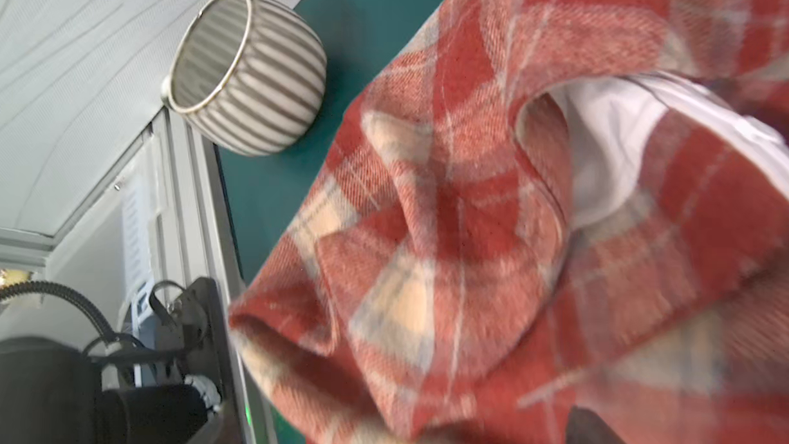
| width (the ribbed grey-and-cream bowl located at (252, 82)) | 11 cm. |
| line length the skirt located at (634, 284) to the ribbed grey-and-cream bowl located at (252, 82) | 23 cm. |
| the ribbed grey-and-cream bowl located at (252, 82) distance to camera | 27 cm. |
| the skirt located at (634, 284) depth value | 16 cm. |
